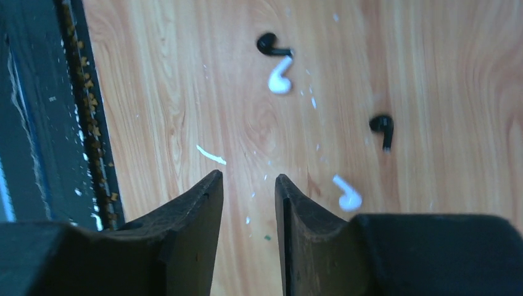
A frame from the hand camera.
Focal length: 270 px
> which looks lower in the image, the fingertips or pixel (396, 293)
pixel (396, 293)
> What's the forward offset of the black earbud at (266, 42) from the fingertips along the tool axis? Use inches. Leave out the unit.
5.0
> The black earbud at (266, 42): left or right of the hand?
right
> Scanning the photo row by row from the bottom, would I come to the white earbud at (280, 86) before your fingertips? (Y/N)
N
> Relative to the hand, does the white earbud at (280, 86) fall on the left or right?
right
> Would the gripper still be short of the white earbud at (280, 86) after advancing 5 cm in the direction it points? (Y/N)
Y
